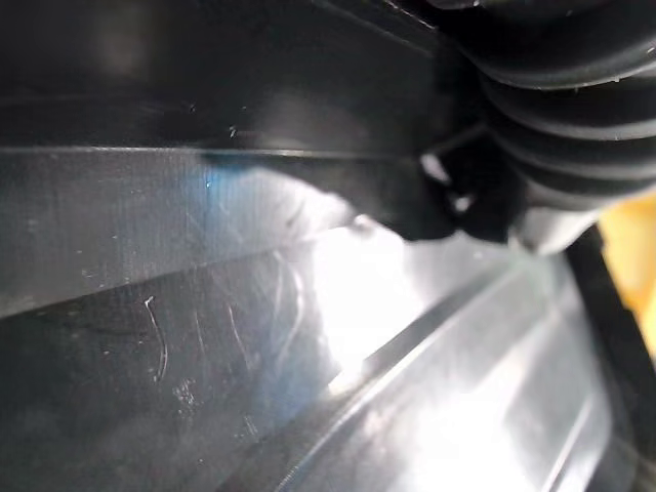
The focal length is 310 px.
The photo places pixel (116, 129) at a depth of 7.3 centimetres.
Seen from the camera, pixel (98, 57) lies at a depth of 6.0 centimetres.
In camera coordinates, pixel (53, 375) has a depth of 6.1 centimetres.
The camera depth at pixel (104, 133) is 7.2 centimetres.
The range from the camera to pixel (106, 474) is 6.2 centimetres.
The camera depth at pixel (27, 337) is 6.0 centimetres.
